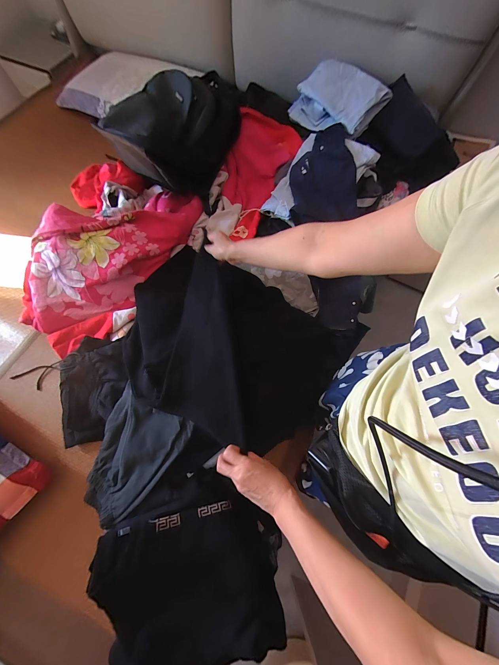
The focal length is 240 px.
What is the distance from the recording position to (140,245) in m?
0.683

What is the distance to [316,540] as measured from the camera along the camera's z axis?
29.3 cm

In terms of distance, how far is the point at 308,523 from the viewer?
314mm

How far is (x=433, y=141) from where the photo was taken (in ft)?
2.605

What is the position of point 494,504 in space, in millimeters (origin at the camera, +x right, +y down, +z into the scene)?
(179, 126, 176)

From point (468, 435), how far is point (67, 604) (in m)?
0.857

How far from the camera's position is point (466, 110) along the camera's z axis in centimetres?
91.0

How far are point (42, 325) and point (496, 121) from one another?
6.006 ft

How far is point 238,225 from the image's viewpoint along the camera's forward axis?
87.9cm

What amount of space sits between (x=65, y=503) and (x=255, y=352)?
2.005 feet

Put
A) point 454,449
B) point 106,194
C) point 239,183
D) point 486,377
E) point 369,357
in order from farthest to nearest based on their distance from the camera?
1. point 239,183
2. point 106,194
3. point 369,357
4. point 454,449
5. point 486,377

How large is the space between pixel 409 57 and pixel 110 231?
1.102m

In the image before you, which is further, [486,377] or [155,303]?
[155,303]

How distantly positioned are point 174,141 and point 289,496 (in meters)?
0.966

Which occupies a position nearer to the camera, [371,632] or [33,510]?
[371,632]

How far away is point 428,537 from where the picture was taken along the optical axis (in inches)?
10.78

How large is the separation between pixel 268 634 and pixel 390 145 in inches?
51.76

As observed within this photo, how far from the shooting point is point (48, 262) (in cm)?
63.7

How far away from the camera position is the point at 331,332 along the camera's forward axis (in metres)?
0.717

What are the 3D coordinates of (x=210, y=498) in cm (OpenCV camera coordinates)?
(-9.0, 37.8, 54.7)

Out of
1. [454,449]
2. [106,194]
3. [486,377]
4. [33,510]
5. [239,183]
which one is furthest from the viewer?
[239,183]

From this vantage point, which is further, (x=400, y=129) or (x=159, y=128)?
(x=400, y=129)

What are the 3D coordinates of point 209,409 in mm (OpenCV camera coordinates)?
(-87, 167, 524)
